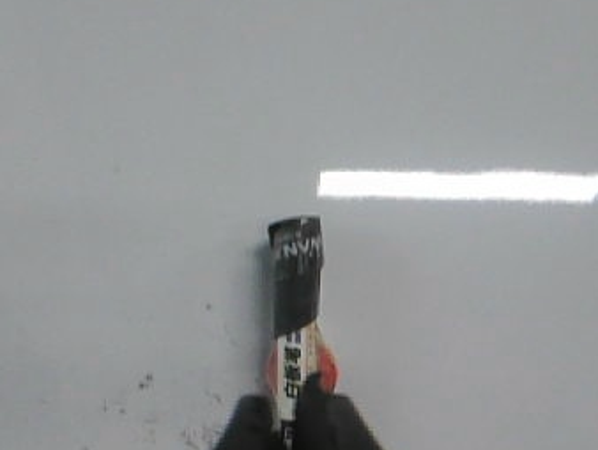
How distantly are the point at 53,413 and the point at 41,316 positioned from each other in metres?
0.04

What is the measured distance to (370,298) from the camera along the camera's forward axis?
36.5 centimetres

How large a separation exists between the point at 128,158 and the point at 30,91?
47 mm

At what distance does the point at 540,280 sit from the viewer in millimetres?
369

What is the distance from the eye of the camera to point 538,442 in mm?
371

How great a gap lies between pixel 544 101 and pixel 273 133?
114 millimetres

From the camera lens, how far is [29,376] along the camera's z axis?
0.36m

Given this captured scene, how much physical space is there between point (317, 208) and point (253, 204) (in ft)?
0.09

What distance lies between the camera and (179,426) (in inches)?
14.27

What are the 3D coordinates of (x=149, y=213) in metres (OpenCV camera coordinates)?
(-0.062, -0.005, 0.359)

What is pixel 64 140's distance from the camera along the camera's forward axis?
356 millimetres

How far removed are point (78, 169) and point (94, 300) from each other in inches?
2.14

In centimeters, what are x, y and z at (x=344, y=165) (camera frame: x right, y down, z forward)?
(1.9, -2.5, 36.3)

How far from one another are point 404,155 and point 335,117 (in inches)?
1.29

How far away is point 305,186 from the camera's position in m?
0.36

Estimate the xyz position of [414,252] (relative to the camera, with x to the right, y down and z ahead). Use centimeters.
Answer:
(4.9, 1.2, 36.5)

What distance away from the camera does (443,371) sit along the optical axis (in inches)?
14.48

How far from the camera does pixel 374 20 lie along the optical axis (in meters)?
0.36
